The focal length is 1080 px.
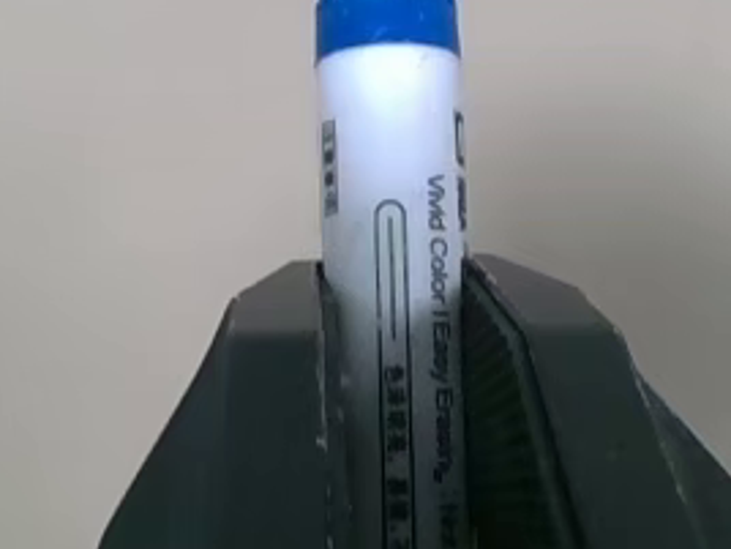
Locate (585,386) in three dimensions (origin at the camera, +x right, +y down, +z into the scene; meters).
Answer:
(0.015, 0.007, 0.074)

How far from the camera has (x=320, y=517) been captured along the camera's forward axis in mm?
63

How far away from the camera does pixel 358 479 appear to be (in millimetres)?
89

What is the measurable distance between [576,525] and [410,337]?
0.094 ft

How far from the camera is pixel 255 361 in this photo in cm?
7.5

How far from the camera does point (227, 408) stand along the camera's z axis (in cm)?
7.1

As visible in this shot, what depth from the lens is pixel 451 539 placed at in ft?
0.296

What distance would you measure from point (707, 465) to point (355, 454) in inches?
1.16

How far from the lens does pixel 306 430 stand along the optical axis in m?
0.069

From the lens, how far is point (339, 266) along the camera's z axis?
9.2cm

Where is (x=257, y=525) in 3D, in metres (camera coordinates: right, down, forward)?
(-0.006, 0.014, 0.063)

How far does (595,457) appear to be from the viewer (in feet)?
0.223

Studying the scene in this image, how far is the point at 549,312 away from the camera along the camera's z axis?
0.082 m

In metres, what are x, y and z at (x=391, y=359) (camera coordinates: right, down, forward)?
(0.002, 0.007, 0.090)
